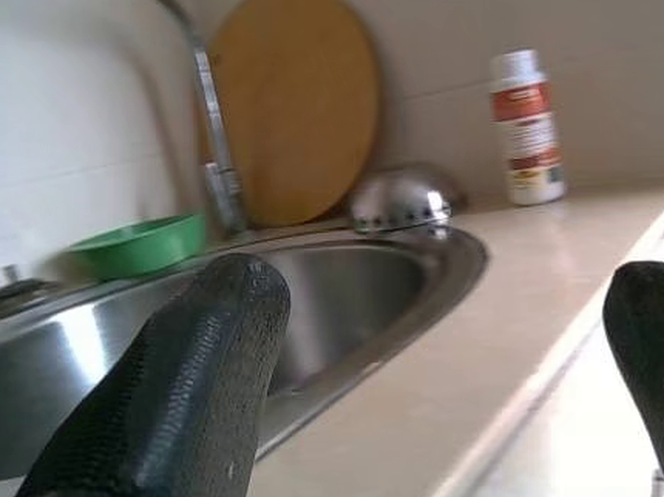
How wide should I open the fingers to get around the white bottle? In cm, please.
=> 4.8
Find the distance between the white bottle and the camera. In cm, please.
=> 54.3
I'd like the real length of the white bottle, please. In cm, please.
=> 13.2
